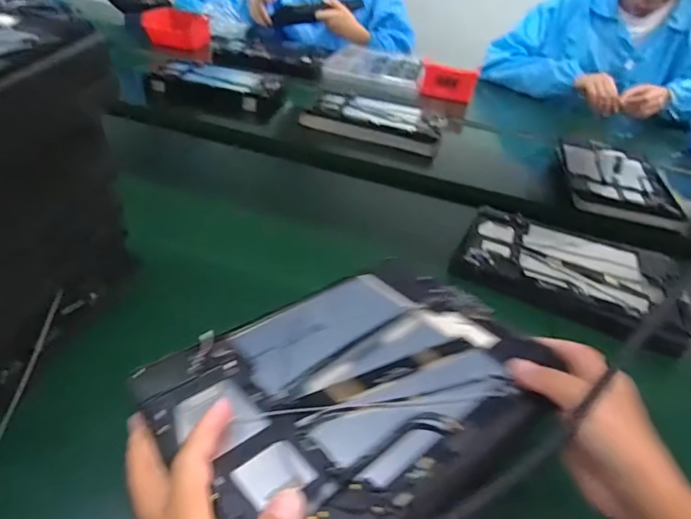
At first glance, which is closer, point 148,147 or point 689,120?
point 148,147

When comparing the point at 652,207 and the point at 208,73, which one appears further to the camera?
the point at 208,73

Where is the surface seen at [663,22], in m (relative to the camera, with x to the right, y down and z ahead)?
(0.730, -0.543, 1.166)

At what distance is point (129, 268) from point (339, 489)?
29.7 cm

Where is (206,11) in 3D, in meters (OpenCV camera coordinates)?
(-0.363, -0.645, 1.272)

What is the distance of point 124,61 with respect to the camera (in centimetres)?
113.8

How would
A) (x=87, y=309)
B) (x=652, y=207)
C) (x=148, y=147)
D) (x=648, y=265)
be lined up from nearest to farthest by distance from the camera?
(x=87, y=309) → (x=648, y=265) → (x=652, y=207) → (x=148, y=147)

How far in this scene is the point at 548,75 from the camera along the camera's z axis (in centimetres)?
116.7

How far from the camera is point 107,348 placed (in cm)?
40.8

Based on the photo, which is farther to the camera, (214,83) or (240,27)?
(240,27)

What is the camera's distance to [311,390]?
288 mm

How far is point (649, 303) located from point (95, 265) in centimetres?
55.4

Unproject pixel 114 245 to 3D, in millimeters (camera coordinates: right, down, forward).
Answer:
(-203, -12, 426)

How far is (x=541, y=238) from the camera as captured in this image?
0.620m

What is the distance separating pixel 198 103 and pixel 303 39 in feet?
2.189

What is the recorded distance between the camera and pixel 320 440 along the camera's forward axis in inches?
10.20

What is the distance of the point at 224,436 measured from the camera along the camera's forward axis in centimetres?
25.2

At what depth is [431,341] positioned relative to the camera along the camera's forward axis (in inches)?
13.49

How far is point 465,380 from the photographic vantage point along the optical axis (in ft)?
1.025

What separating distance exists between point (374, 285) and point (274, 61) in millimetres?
874

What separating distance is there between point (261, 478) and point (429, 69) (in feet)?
3.391

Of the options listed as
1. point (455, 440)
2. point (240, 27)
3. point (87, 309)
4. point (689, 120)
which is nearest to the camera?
point (455, 440)

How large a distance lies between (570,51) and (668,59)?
8.55 inches
